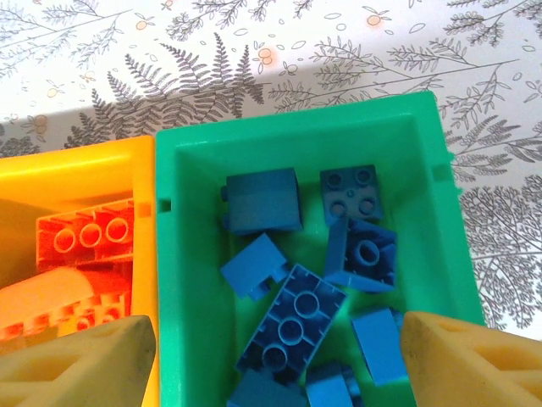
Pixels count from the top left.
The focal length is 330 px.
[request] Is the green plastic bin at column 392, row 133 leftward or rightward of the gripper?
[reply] Right
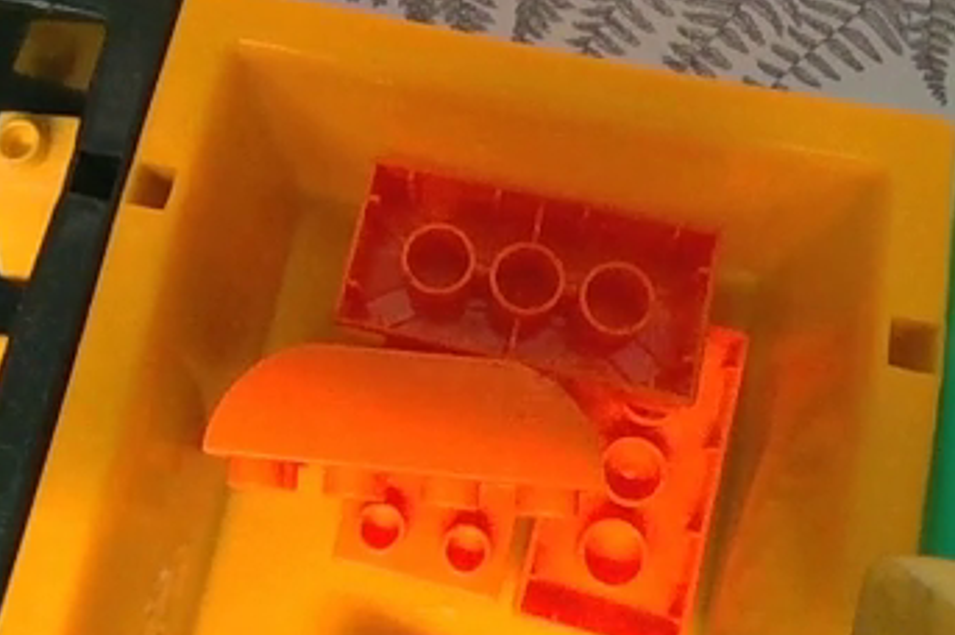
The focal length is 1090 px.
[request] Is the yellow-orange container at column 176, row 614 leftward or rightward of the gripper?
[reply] Left
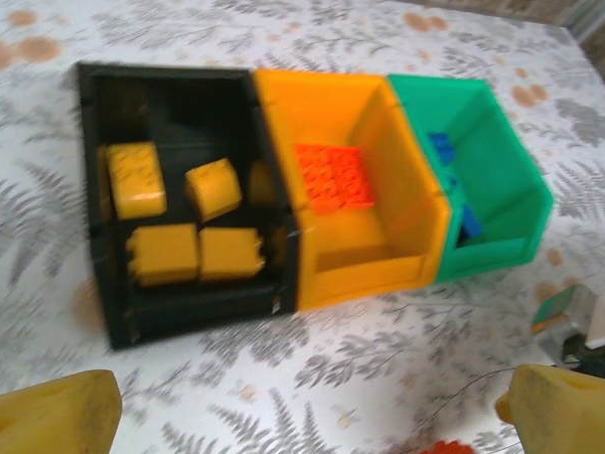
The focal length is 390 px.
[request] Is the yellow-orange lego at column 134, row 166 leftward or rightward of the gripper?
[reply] Left
